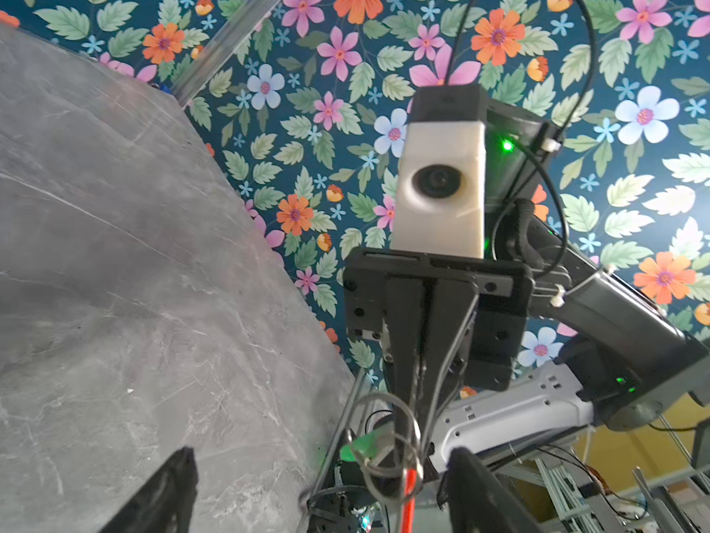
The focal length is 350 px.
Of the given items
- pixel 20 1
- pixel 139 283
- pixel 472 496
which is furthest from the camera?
pixel 20 1

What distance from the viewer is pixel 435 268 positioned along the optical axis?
0.195 metres

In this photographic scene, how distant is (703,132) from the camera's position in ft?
2.062

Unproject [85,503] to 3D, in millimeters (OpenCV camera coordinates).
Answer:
(-201, 165, 242)

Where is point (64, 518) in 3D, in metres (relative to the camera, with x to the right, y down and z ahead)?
(-0.205, 0.166, 0.228)

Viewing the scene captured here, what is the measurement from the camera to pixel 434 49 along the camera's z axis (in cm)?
68.8

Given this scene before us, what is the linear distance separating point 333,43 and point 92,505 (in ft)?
2.549

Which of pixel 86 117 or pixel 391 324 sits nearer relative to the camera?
pixel 391 324

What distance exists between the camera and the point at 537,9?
2.120 ft

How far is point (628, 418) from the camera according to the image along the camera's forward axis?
405 mm

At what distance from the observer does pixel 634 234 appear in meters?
0.671

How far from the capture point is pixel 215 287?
1.657 feet

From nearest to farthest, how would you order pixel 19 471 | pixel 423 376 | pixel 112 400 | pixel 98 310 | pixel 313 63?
pixel 423 376
pixel 19 471
pixel 112 400
pixel 98 310
pixel 313 63

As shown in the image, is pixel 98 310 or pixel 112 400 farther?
pixel 98 310

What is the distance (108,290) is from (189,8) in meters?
0.559

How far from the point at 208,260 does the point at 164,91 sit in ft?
1.372

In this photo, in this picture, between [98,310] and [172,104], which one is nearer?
[98,310]

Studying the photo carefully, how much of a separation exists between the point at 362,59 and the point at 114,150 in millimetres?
491

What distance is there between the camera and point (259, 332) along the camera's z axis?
54.1 cm

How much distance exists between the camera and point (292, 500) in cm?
41.7

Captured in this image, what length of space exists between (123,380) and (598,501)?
32.73 inches

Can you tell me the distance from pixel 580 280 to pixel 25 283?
0.471m

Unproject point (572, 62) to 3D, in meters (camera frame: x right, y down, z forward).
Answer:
(0.374, -0.332, 0.648)
